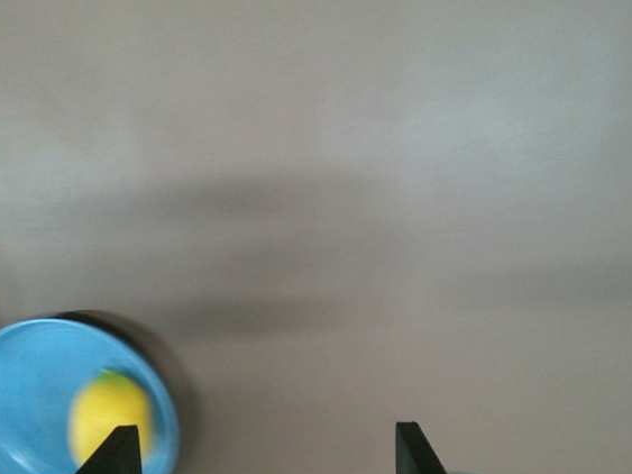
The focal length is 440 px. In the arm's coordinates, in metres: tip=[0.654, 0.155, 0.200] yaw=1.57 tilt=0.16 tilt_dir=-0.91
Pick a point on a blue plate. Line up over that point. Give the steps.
Blue plate: at (24, 375)
Spot straight below the gripper: (313, 291)
Error right in the image ≈ -0.269 m
Error up in the image ≈ -0.084 m
Image right, in the arm's axes = (cos(yaw), sin(yaw)) = (cos(1.57), sin(1.57)) = (0.001, 1.000)
Image up, in the arm's axes = (-sin(yaw), cos(yaw)) = (-1.000, 0.001)
Move = error right × image right + error up × image up = -0.269 × (0.001, 1.000) + (-0.084) × (-1.000, 0.001) = (0.084, -0.269) m
Target = tip + move = (0.654, 0.155) + (0.084, -0.269) = (0.738, -0.114) m
Length of the move = √(0.084² + (-0.269)²) = 0.282 m
Lined up before the move (within 0.02 m)? 0.282 ≥ 0.02, so no
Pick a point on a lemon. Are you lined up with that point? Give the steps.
Lemon: at (111, 401)
Spot straight below the gripper: (313, 291)
Error right in the image ≈ -0.162 m
Error up in the image ≈ -0.085 m
Image right, in the arm's axes = (cos(yaw), sin(yaw)) = (cos(1.57), sin(1.57)) = (0.001, 1.000)
Image up, in the arm's axes = (-sin(yaw), cos(yaw)) = (-1.000, 0.001)
Move = error right × image right + error up × image up = -0.162 × (0.001, 1.000) + (-0.085) × (-1.000, 0.001) = (0.085, -0.162) m
Target = tip + move = (0.654, 0.155) + (0.085, -0.162) = (0.739, -0.007) m
Length of the move = √(0.085² + (-0.162)²) = 0.183 m
Lined up (within 0.02 m)? 0.183 ≥ 0.02, so no
